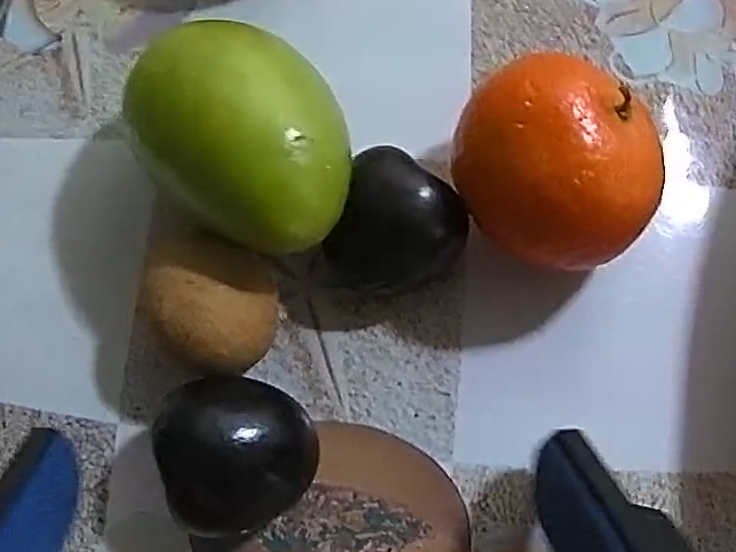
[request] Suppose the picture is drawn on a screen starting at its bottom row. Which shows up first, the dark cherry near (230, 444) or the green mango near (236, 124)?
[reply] The dark cherry.
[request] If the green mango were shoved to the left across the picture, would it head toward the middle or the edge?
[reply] The edge.
